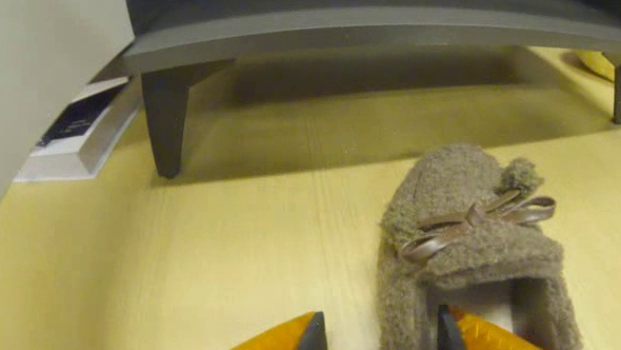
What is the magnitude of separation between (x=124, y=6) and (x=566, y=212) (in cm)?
34.6

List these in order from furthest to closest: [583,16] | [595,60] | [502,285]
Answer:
[595,60] > [583,16] > [502,285]

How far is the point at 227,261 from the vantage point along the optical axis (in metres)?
0.21

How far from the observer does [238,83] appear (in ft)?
1.21

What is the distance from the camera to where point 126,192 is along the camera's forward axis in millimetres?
267

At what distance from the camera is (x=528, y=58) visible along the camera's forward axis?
14.48 inches

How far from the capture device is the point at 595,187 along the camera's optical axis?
21.0 centimetres

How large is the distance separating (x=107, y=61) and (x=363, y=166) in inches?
7.88

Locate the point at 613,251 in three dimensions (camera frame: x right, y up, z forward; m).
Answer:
(0.215, -0.072, 0.167)

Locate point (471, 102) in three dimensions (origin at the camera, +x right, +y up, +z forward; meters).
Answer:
(0.161, 0.083, 0.305)

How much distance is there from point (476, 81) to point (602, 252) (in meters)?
0.25

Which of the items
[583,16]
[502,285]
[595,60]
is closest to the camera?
[502,285]

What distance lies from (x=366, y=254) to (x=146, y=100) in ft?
0.65

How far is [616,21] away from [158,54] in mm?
417

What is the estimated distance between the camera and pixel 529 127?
272 mm

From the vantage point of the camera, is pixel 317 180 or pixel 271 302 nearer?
pixel 271 302

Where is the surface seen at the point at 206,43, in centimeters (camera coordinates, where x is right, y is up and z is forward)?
(-6.2, 8.2, 17.3)

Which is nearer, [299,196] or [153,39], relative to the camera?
[153,39]

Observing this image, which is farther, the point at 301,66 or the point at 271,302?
the point at 301,66

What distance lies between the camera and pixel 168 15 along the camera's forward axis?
227 millimetres

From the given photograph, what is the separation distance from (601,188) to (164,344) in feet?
1.17

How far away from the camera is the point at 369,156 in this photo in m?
0.27

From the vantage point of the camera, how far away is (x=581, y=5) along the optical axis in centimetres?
23.6
